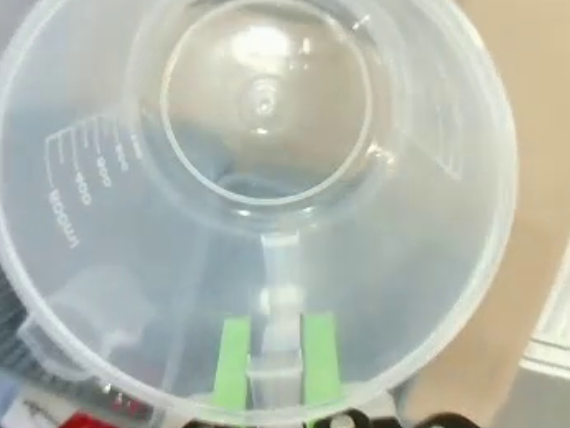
Along the viewing direction, how far away is the spot at pixel column 547, row 135? Report lengths in mm. Reply in plain English.
The depth of the spot at pixel column 547, row 135 is 581 mm.
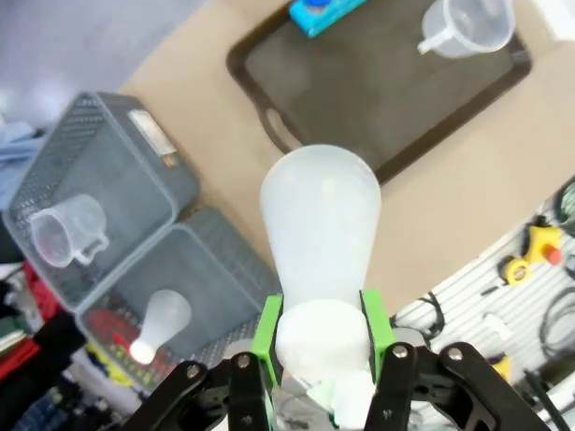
Along the viewing direction, how far away is the spot at pixel column 385, row 10? Report lengths in mm. Reply in plain English.
The depth of the spot at pixel column 385, row 10 is 414 mm.
